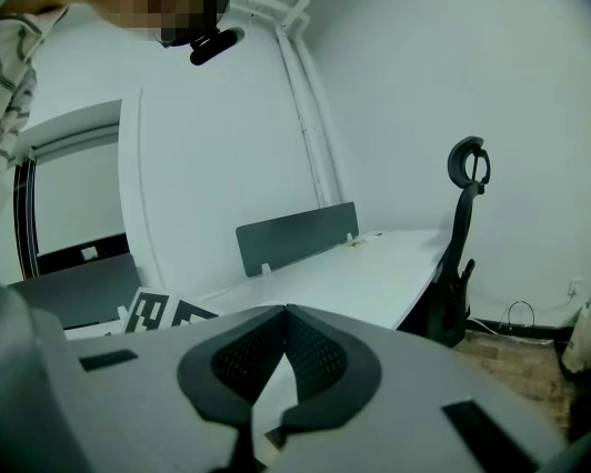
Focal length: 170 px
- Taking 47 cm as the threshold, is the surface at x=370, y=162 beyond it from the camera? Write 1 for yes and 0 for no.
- 1
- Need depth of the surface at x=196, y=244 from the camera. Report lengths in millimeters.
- approximately 721 mm
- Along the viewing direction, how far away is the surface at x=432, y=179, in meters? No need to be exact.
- approximately 0.80 m
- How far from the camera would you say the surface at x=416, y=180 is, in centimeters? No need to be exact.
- approximately 88 cm
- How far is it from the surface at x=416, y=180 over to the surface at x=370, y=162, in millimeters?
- approximately 323 mm
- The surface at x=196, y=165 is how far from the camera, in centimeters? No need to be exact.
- approximately 71 cm
